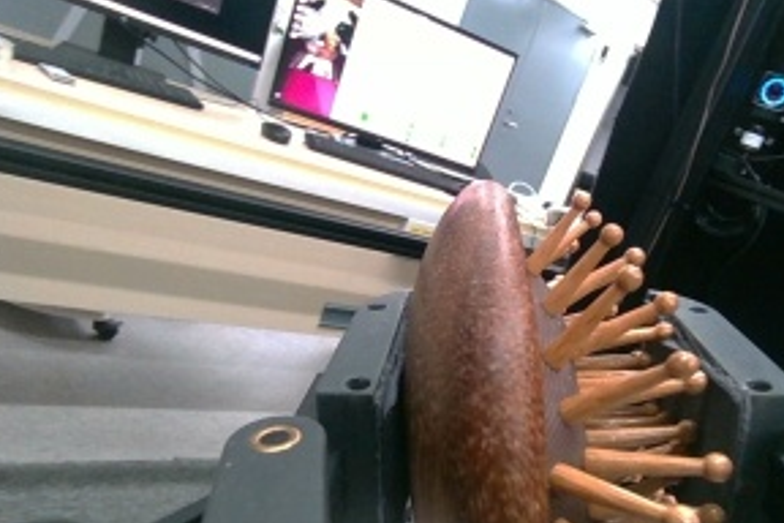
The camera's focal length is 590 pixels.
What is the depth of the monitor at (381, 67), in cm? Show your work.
Real size ≈ 59.8 cm
Edge pixels: (287, 35), (498, 108)
Apparent size = √((498 − 287)² + (108 − 35)²) = 223 px
Distance = focal length × real size ÷ apparent size = 590 × 59.8 ÷ 223 = 158.2 cm
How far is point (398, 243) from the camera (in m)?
1.09
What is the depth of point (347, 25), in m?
1.47
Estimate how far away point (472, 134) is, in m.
1.72
